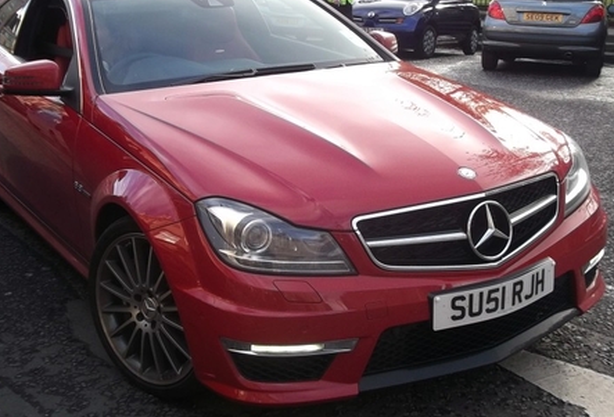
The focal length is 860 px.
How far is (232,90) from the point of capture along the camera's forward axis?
3.69 metres

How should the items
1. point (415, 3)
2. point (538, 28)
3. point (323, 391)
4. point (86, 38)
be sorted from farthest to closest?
point (415, 3), point (538, 28), point (86, 38), point (323, 391)

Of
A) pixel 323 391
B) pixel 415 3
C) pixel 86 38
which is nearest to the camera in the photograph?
pixel 323 391

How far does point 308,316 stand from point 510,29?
10.7m

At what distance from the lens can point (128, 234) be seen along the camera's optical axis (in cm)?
312

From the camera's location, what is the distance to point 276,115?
3.35m

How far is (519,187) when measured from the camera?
3.02m

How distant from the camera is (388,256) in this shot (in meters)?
2.72

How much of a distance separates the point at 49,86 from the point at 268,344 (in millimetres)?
1752

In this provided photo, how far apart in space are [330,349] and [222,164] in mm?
747

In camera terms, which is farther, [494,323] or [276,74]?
[276,74]

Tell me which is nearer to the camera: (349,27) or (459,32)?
(349,27)

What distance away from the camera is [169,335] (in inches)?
118

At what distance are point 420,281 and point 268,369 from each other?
56 cm

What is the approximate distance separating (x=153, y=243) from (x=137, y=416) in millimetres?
635

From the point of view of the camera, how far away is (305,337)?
8.69 ft

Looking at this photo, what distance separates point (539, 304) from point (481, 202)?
18.4 inches

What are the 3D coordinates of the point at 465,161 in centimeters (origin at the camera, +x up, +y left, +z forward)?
(17, -56, 303)

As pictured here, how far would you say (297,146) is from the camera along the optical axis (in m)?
3.07

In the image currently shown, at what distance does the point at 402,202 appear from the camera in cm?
277

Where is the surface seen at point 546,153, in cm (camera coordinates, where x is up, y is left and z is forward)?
(21, -93, 330)

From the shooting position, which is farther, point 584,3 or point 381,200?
point 584,3

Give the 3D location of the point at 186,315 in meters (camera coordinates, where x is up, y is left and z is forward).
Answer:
(-0.35, 0.39, 2.82)
